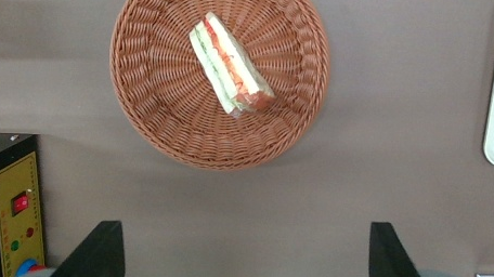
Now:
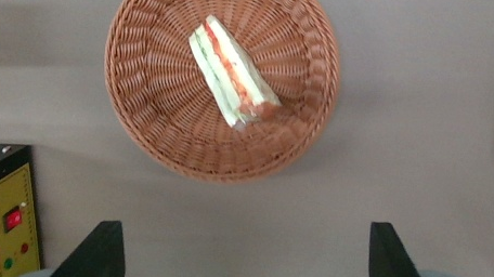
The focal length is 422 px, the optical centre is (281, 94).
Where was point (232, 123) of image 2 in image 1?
[229, 111]
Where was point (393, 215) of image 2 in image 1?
[381, 204]
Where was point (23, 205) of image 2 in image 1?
[29, 190]
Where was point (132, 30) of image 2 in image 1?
[136, 26]
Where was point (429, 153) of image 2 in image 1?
[414, 144]
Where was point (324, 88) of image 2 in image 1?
[315, 81]
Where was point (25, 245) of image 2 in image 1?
[30, 229]
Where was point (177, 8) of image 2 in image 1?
[178, 5]
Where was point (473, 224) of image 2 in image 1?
[456, 212]
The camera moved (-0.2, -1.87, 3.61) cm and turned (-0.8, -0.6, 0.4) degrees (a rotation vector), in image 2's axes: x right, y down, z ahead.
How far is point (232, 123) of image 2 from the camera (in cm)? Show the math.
Match in image 1: (229, 111)
Lens distortion: small
Without the rotation = (229, 111) rotated by (0.8, 0.6, -0.4) degrees = (234, 105)
Parallax in y = 105 - 123 = -18 px
Pixels from centre = 105 - 94 = 11 px
Depth = (focal length × move down - pixels from centre × move ahead) / parallax = (422 × (-1.87) - 11 × 3.61) / (-18) = (-789.14 - 39.71) / (-18) = -828.85 / (-18) = 46.0 cm
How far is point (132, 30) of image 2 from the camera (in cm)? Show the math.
Match in image 1: (136, 26)
Lens distortion: small
Without the rotation = (136, 26) rotated by (0.8, 0.6, -0.4) degrees = (140, 21)
Parallax in y = 21 - 30 = -9 px, too small to triangulate
Depth by eye ≈ 53.2 cm
